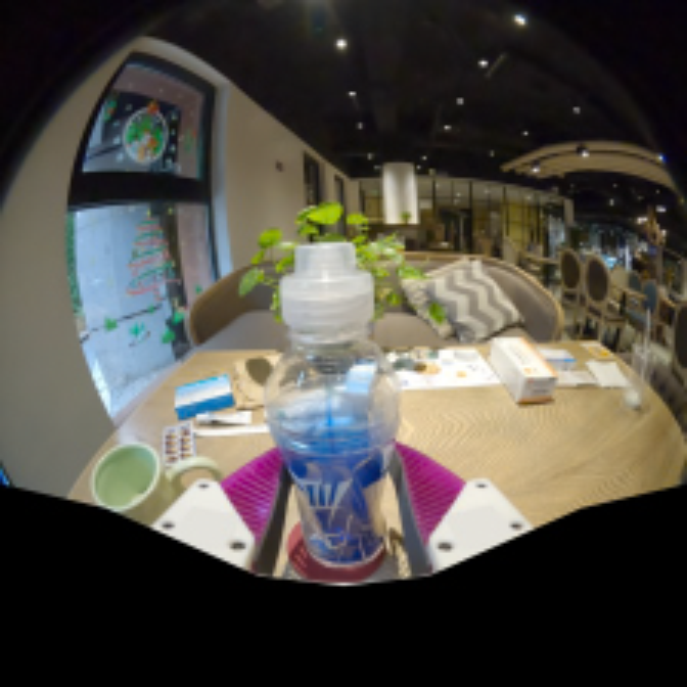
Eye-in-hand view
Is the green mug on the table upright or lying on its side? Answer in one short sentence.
The green mug is upright.
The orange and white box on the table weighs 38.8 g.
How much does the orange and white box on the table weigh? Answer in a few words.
It weighs 38.8 g.
Is it more than 6400 millimeters from the camera to point (400, 124)? Reply YES or NO.
NO.
Tell me the distance between the camera and the small box at (522, 369).
~360 millimeters.
Guess how far the leafy plant at (320, 216) is from the lens.
~375 millimeters.
I want to know how far the leafy plant at (320, 216) is from the small box at (522, 369).
~400 millimeters.
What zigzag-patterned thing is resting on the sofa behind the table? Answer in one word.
Cushion
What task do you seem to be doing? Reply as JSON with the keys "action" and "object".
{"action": "grasp", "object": "plastic bottle"}
